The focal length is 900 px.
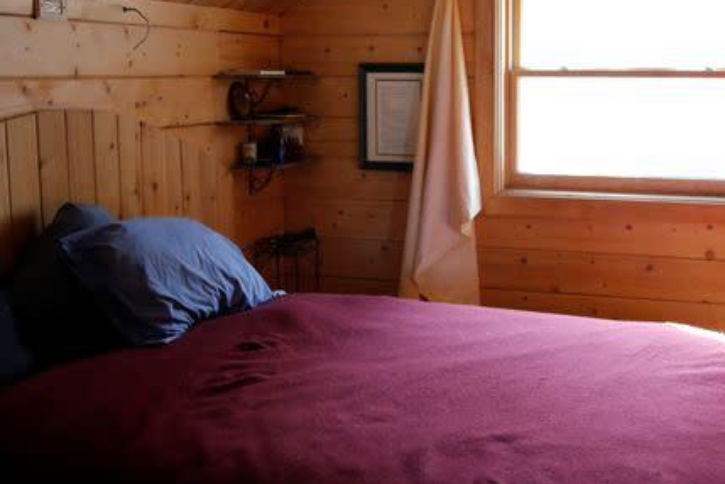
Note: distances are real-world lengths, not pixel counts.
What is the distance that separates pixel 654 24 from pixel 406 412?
7.26 feet

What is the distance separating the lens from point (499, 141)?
12.2ft

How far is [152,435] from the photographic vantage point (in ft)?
6.47

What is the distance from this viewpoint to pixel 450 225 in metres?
3.71

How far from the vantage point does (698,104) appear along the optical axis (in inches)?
137

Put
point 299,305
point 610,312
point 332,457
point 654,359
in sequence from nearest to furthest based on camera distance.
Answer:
point 332,457 < point 654,359 < point 299,305 < point 610,312

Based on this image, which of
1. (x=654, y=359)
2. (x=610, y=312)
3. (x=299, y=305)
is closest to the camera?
(x=654, y=359)

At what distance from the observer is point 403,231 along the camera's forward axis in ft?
13.0

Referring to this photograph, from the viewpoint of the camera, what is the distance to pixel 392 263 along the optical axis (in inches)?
158

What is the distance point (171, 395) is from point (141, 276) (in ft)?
1.58

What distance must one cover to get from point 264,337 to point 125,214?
82 centimetres

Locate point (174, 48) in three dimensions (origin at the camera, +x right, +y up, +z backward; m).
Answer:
(-0.67, 0.70, -3.33)

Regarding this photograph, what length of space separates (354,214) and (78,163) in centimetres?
142

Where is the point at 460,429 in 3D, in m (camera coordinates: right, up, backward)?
(0.22, -0.41, -1.96)

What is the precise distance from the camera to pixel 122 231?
8.49 feet

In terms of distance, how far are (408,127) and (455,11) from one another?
1.78 feet

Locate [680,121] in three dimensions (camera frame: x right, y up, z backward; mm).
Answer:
(1289, 490, -3513)

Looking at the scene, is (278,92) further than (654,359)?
Yes

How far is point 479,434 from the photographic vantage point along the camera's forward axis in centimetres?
194

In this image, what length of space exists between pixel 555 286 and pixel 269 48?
1620mm

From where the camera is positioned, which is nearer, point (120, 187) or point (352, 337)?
point (352, 337)

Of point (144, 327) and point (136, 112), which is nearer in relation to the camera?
point (144, 327)

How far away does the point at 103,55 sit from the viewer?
118 inches
